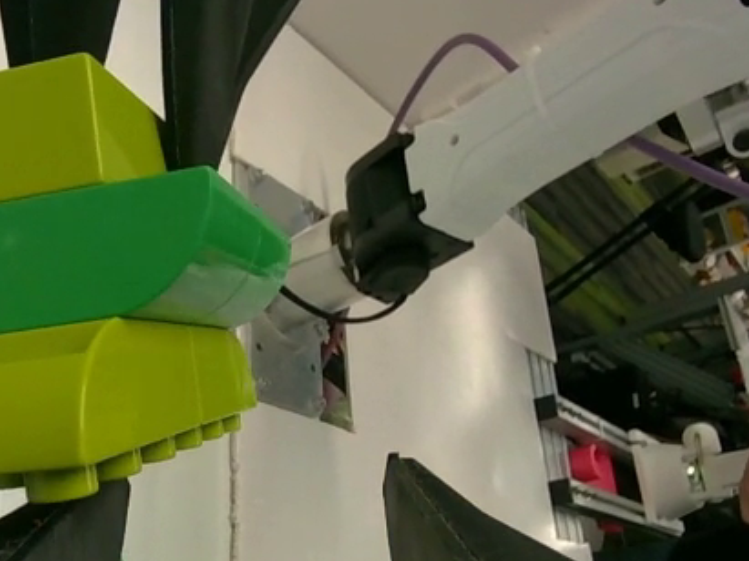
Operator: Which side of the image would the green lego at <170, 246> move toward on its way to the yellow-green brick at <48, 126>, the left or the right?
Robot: left
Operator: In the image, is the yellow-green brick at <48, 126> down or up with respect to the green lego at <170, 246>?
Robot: up
